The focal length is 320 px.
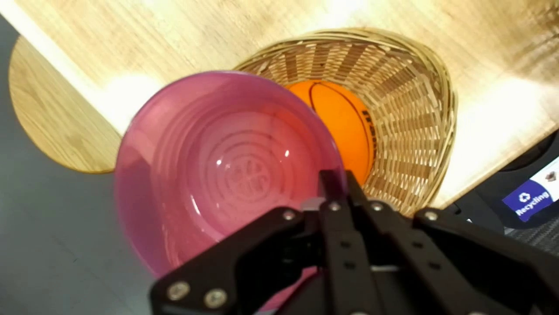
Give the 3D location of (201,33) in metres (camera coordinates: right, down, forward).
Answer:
(-0.068, -0.107, 0.277)

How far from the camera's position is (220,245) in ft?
0.331

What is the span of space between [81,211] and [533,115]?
1.833 m

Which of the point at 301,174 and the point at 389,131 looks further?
the point at 389,131

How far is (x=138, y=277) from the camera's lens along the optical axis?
1.659 m

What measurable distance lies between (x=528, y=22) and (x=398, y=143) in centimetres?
13.2

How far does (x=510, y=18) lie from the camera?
241 mm

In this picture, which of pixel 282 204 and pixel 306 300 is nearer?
pixel 306 300

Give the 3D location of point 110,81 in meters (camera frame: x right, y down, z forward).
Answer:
(-0.159, -0.072, 0.300)

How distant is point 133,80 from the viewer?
0.296 meters

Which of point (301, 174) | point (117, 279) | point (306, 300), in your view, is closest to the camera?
point (306, 300)

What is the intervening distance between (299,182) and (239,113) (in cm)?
5.3

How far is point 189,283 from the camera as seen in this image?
8.5 cm

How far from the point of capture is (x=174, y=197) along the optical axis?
0.629ft

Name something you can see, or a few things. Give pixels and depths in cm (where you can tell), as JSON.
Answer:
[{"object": "basket", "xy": [412, 113], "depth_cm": 22.1}, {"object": "pink bowl", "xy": [231, 162], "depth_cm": 18.9}, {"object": "plush basketball", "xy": [347, 126]}]

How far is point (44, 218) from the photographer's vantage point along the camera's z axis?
166.0cm

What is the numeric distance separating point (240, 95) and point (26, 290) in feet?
7.552

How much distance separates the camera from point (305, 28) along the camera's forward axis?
264 millimetres
